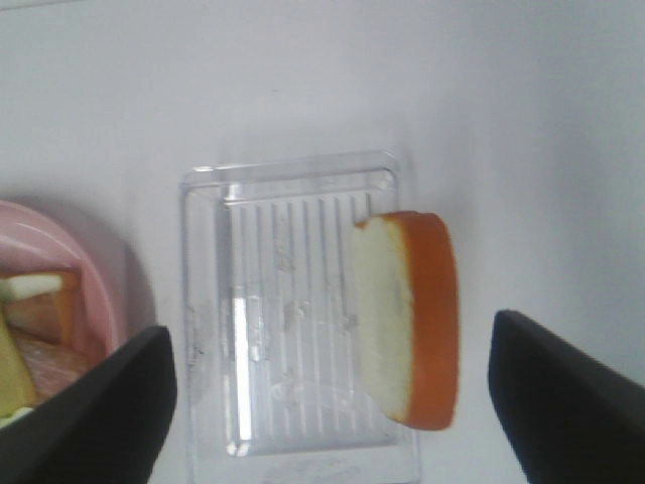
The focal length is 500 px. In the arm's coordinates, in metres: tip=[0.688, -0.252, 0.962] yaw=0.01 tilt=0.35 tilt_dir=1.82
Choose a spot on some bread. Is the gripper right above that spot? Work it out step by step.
Bread: at (404, 259)
Where the gripper would land: (342, 261)
Offset right in the image ≈ 0.029 m
Offset up in the image ≈ 0.013 m
Image right, in the arm's axes = (cos(yaw), sin(yaw)) = (cos(0.01), sin(0.01)) = (1.000, 0.010)
Image up, in the arm's axes = (-sin(yaw), cos(yaw)) = (-0.010, 1.000)
Move = offset right × image right + offset up × image up = 0.029 × (1.000, 0.010) + 0.013 × (-0.010, 1.000) = (0.029, 0.013) m
Goal = tip + move = (0.688, -0.252) + (0.029, 0.013) = (0.717, -0.239) m
Length of the move = √(0.029² + 0.013²) = 0.032 m
Lined up (within 0.02 m)? 0.032 ≥ 0.02, so no
